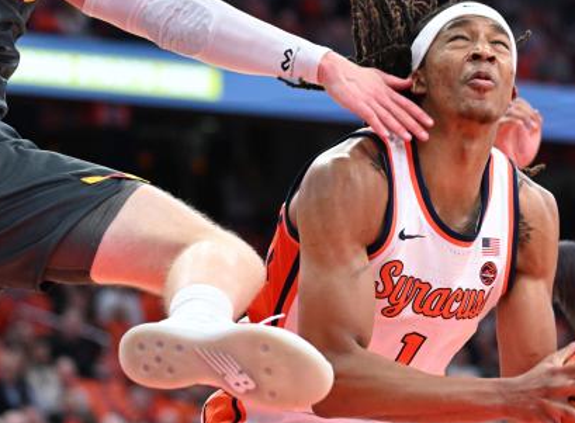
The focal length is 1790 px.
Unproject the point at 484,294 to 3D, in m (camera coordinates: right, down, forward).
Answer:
(0.55, 0.23, 5.03)

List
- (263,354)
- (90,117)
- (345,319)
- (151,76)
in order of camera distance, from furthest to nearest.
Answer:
(90,117)
(151,76)
(345,319)
(263,354)

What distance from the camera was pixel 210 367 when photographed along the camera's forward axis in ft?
11.5

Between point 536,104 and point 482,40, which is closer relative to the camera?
point 482,40

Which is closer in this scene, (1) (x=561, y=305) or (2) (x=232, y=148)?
(1) (x=561, y=305)

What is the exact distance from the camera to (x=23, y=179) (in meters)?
3.88

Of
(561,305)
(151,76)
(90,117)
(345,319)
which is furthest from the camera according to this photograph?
(90,117)

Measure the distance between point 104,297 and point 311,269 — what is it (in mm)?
12676

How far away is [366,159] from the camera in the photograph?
4928 mm

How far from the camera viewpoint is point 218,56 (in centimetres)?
397

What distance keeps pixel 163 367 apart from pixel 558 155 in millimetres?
23191

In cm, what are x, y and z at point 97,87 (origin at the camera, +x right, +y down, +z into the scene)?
(-179, -117, 1685)

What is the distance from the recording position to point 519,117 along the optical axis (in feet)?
18.8

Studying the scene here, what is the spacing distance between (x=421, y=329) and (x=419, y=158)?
0.48 m

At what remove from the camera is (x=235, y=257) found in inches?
148

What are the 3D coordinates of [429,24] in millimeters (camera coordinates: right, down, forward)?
(411, -541, 5172)

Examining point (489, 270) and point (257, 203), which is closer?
point (489, 270)

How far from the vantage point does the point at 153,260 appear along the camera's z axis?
376 centimetres

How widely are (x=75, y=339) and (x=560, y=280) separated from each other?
1039 centimetres

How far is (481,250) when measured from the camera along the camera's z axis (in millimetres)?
4985

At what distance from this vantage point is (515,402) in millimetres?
4433

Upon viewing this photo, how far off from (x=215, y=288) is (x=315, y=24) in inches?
688

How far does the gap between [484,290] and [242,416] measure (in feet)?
2.52
